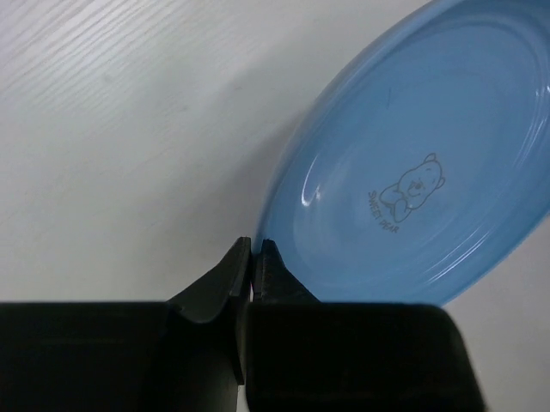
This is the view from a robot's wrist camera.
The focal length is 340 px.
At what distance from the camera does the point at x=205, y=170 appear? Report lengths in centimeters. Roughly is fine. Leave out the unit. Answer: 26
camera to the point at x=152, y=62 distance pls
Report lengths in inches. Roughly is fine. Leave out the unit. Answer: 9
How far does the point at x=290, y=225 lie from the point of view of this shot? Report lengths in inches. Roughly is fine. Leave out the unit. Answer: 6
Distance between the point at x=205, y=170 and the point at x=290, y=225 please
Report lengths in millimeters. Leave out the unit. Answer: 125
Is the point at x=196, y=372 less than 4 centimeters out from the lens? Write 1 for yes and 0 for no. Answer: 0
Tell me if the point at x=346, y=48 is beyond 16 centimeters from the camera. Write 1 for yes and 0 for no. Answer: 1
